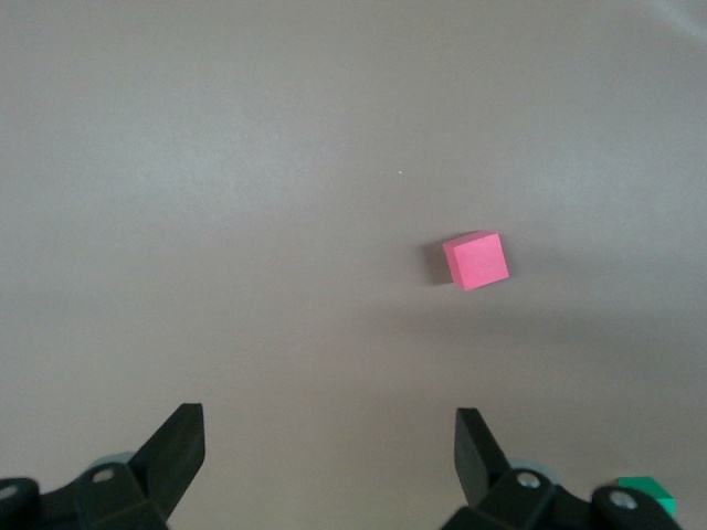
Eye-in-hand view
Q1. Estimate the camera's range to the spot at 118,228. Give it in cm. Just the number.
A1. 58.8

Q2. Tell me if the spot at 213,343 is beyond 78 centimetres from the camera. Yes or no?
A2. no

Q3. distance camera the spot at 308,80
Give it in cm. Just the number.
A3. 56.3

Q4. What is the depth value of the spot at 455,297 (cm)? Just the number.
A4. 61.0

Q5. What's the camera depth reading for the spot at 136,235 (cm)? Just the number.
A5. 59.0

